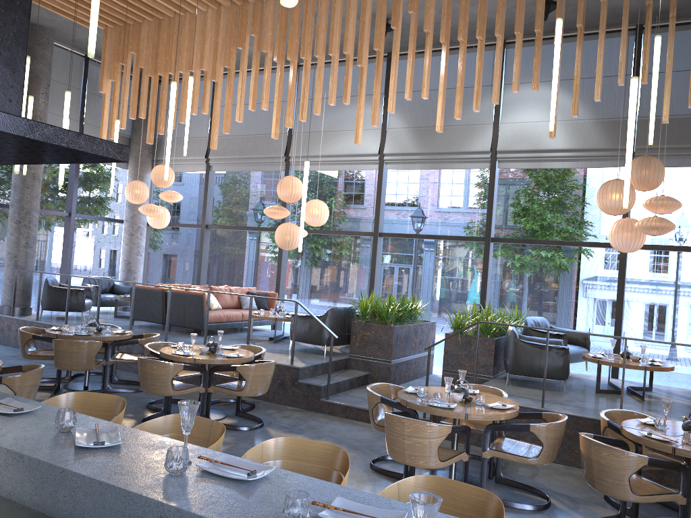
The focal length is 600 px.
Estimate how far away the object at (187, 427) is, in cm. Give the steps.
Edge pixels: (196, 400), (187, 462)
True size ≈ 23.3 cm
Size in pixels = √((196 - 187)² + (462 - 400)²) = 63 px
Depth = focal length · true size / size in pixels = 600 · 23.3 / 63 = 221.9 cm
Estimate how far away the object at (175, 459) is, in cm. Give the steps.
Edge pixels: (177, 445), (177, 474)
True size ≈ 10.4 cm
Size in pixels = 474 - 445 = 29 px
Depth = focal length · true size / size in pixels = 600 · 10.4 / 29 = 215.2 cm
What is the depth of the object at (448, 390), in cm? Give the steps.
Edge pixels: (446, 376), (449, 402)
True size ≈ 22.9 cm
Size in pixels = √((449 - 446)² + (402 - 376)²) = 26 px
Depth = focal length · true size / size in pixels = 600 · 22.9 / 26 = 528.5 cm
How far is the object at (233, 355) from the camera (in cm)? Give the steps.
Edge pixels: (223, 355), (245, 354)
True size ≈ 25.0 cm
Size in pixels = √((245 - 223)² + (355 - 354)²) = 22 px
Depth = focal length · true size / size in pixels = 600 · 25.0 / 22 = 681.8 cm
